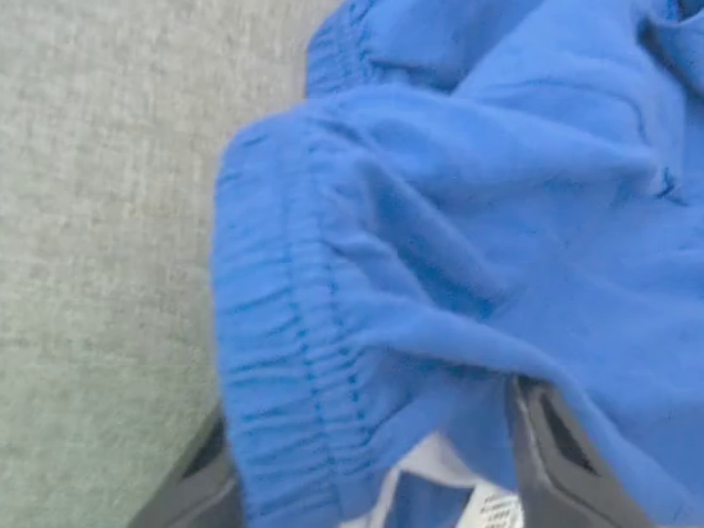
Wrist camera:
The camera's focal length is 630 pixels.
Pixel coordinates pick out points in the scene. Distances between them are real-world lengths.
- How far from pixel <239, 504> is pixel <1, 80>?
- approx. 0.107 metres
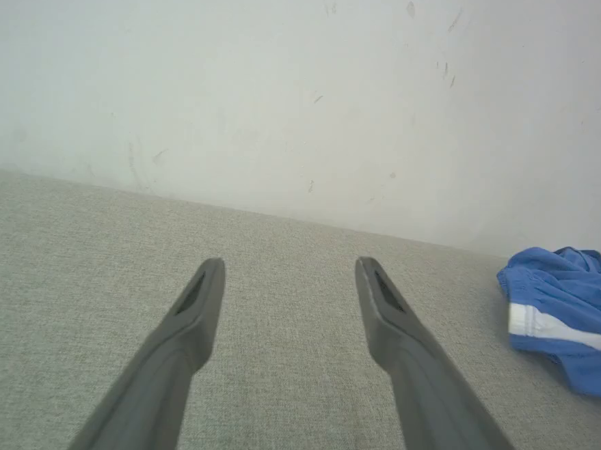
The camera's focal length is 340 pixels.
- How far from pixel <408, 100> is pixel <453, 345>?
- approx. 0.349 metres
